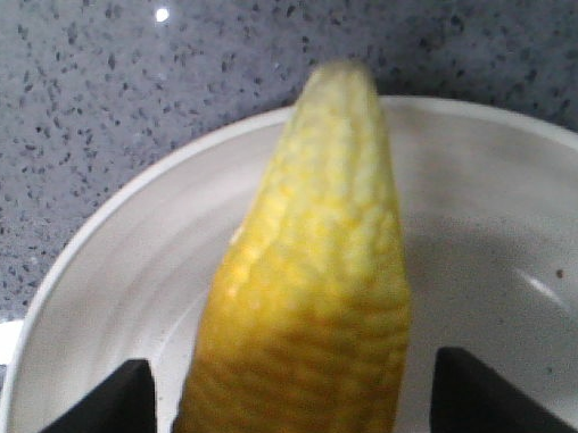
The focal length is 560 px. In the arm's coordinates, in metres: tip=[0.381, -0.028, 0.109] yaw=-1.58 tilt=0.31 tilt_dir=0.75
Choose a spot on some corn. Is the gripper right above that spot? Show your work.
Corn: pixel (281, 429)
Going straight down, the gripper lands at: (295, 386)
Error right in the picture ≈ 0.002 m
Error up in the picture ≈ 0.001 m
Picture right, in the arm's axes = (cos(yaw), sin(yaw)) = (cos(-1.58), sin(-1.58)) = (-0.009, -1.000)
Picture up, in the arm's axes = (-sin(yaw), cos(yaw)) = (1.000, -0.009)
Move = error right × picture right + error up × picture up = 0.002 × (-0.009, -1.000) + 0.001 × (1.000, -0.009) = (0.001, -0.002) m
Target = tip + move = (0.381, -0.028) + (0.001, -0.002) = (0.382, -0.030) m
Length of the move = √(0.001² + (-0.002)²) = 0.002 m
Lined up (within 0.02 m)? 0.002 < 0.02, so yes
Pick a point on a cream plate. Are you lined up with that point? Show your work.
Cream plate: pixel (537, 232)
Going straight down, the gripper lands at: (295, 386)
Error right in the picture ≈ 0.051 m
Error up in the picture ≈ 0.032 m
Picture right, in the arm's axes = (cos(yaw), sin(yaw)) = (cos(-1.58), sin(-1.58)) = (-0.009, -1.000)
Picture up, in the arm's axes = (-sin(yaw), cos(yaw)) = (1.000, -0.009)
Move = error right × picture right + error up × picture up = 0.051 × (-0.009, -1.000) + 0.032 × (1.000, -0.009) = (0.032, -0.051) m
Target = tip + move = (0.381, -0.028) + (0.032, -0.051) = (0.413, -0.079) m
Length of the move = √(0.032² + (-0.051)²) = 0.060 m
Lined up (within 0.02 m)? 0.060 ≥ 0.02, so no
